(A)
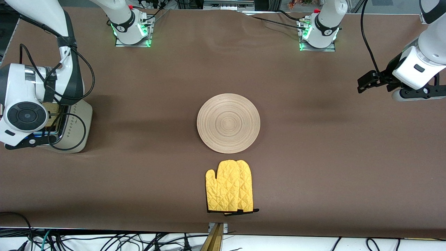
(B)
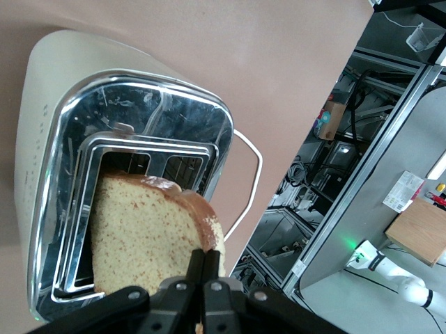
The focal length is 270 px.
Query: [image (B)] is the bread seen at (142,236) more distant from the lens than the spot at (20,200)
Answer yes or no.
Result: no
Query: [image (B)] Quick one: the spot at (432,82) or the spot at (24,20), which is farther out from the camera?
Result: the spot at (432,82)
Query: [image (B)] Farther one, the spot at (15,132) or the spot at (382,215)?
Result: the spot at (382,215)
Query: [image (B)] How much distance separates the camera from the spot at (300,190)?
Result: 2.220 meters
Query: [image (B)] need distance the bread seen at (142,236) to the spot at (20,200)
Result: 0.165 meters
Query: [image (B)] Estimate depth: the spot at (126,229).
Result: 0.195 meters
